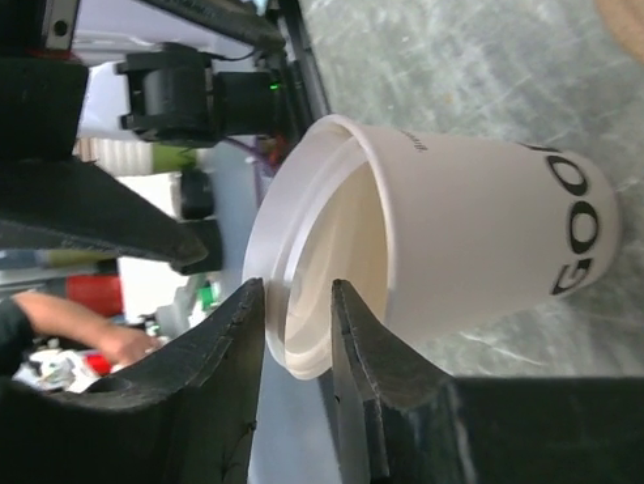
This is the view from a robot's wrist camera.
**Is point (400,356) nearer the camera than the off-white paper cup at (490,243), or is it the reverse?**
point (400,356)

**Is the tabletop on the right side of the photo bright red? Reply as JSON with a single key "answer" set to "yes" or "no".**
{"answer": "no"}

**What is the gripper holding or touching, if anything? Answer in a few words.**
the rim of a white cup

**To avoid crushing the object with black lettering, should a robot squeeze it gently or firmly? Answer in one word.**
gently

